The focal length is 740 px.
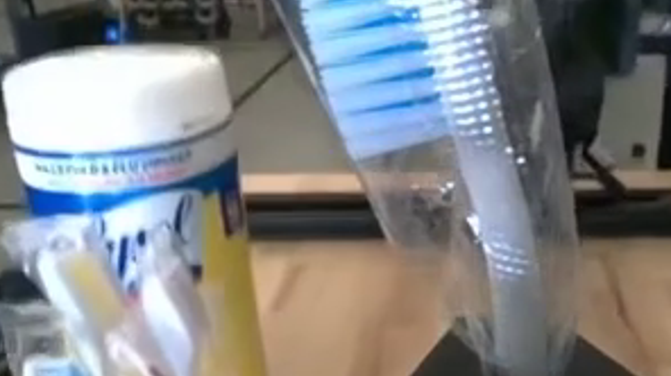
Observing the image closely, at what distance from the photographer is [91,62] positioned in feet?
1.232

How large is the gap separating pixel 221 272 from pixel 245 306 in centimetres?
3.3

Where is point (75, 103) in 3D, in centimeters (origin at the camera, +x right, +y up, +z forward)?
(-11.5, 3.8, 35.3)

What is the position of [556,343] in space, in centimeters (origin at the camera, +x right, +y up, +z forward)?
(2.7, -1.9, 8.7)

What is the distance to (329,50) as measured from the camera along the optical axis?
8.7cm

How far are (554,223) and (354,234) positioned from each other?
60.9 centimetres

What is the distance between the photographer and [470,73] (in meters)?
0.084

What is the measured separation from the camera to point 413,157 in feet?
0.288

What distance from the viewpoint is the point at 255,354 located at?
0.436 metres

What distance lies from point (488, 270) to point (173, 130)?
29.7 cm

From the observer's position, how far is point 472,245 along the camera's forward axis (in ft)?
0.286

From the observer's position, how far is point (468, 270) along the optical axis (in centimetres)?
8.8

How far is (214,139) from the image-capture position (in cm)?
38.3

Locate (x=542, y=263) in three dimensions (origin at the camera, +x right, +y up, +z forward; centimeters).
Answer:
(2.5, -0.9, 8.6)

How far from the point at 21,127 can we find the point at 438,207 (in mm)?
320

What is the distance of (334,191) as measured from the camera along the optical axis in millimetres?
734
